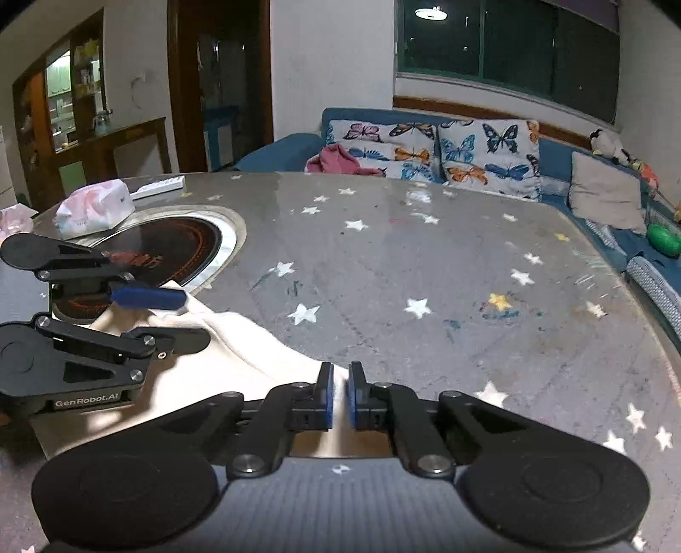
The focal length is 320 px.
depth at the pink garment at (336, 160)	1.43 m.
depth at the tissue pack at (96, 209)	0.35 m.
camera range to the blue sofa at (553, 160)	1.45 m.
